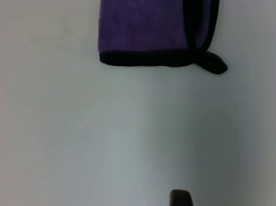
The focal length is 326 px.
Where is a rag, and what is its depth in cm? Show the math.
Position in the image: (145, 25)
Edge pixels: (98, 33), (213, 33)
Span in pixels = 213 - 98 = 115 px
True span: about 11.6 cm
Depth = focal length * true span / span in pixels = 326 * 11.6 / 115 = 32.9 cm
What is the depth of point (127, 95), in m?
0.341
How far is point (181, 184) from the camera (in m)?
0.338
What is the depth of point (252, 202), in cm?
33.7
